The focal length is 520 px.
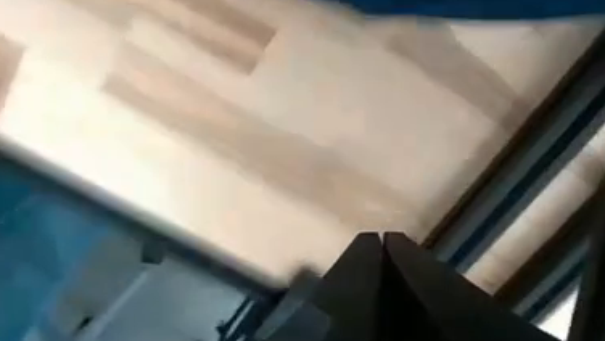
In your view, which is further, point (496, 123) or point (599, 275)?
point (496, 123)

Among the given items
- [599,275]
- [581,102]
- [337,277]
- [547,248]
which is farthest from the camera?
[547,248]

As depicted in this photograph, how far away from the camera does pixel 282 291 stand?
305 millimetres

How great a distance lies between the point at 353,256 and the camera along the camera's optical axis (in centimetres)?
8.9

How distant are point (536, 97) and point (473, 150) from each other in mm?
39

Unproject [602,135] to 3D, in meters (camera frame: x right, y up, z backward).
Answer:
(0.140, 0.016, -0.233)

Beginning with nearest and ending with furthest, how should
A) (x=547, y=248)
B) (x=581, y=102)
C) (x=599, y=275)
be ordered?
(x=599, y=275)
(x=581, y=102)
(x=547, y=248)

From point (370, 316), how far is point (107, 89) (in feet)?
0.723

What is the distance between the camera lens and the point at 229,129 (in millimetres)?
260

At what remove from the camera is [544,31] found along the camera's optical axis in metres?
0.226

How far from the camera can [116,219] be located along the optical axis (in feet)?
0.951

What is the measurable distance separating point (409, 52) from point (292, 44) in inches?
2.11

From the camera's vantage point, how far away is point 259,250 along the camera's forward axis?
0.958 feet

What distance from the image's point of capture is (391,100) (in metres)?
0.247

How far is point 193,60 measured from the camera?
0.245 meters

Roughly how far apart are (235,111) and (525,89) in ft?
0.453

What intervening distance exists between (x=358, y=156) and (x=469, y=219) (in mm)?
64

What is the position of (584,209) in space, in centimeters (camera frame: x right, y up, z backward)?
(14.1, -2.0, -25.2)

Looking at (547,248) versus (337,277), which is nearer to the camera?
(337,277)

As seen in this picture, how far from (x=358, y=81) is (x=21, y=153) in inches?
6.86

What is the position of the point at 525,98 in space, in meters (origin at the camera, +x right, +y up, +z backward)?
(0.106, 0.034, -0.241)

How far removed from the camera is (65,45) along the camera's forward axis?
0.246 metres
